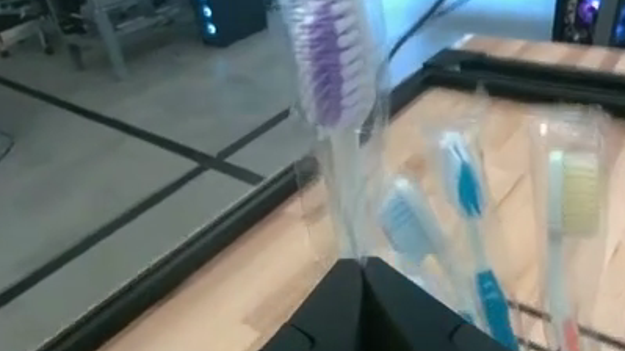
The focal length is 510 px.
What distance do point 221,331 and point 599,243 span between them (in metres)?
0.292

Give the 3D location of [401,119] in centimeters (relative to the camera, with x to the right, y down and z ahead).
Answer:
(10.4, -6.4, 59.1)

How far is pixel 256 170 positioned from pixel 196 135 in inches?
20.23

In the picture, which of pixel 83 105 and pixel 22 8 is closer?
pixel 83 105

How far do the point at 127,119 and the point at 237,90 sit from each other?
622mm

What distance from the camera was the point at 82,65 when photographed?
3.679m

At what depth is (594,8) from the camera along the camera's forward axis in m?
2.058

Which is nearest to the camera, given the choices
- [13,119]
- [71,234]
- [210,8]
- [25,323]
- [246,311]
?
[246,311]

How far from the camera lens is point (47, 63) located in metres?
3.819

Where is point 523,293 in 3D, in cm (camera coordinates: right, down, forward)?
(15.0, 8.4, 35.5)

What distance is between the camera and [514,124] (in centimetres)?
54.9

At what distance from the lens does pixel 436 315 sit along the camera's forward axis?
0.249 ft

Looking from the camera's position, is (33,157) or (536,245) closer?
(536,245)

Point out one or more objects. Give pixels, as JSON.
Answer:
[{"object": "wrapped toothbrush", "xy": [321, 39]}]

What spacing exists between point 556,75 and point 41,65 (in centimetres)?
401.4

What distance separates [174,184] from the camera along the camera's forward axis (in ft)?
7.034

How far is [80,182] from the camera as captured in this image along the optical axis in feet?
7.453

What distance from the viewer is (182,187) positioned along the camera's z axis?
2111 mm
